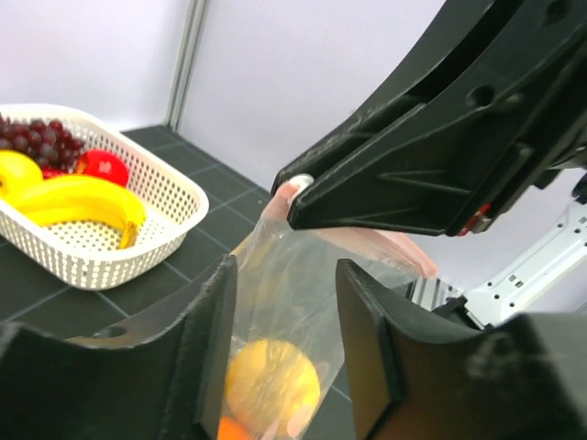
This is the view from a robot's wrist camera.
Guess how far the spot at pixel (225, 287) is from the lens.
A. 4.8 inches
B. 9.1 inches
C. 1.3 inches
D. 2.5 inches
A
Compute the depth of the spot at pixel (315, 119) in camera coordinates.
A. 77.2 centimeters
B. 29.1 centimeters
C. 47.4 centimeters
A
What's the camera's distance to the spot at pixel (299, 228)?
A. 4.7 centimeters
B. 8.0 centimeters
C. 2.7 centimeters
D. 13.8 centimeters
D
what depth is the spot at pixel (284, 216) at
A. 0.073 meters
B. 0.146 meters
B
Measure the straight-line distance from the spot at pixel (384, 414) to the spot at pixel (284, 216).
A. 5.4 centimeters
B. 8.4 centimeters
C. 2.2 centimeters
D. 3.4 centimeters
B
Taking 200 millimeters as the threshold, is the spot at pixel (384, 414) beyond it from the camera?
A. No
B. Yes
A
